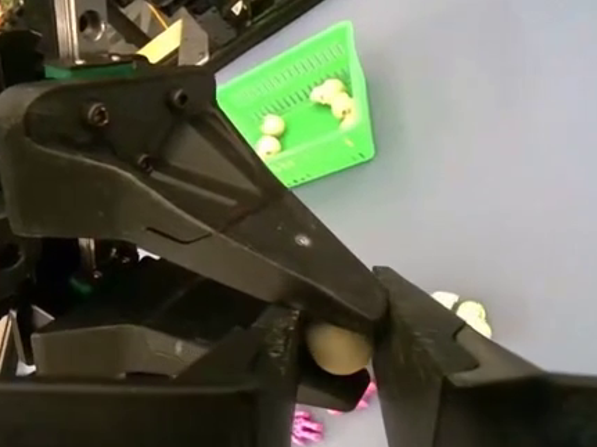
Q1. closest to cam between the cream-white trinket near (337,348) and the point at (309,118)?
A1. the cream-white trinket near (337,348)

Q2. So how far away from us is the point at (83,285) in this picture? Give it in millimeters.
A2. 118 mm

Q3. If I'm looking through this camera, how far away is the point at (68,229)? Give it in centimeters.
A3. 9.2 cm

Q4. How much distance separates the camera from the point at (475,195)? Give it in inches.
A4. 11.8 in

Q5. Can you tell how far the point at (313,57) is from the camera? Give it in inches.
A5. 15.2 in

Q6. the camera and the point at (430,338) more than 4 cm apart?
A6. yes

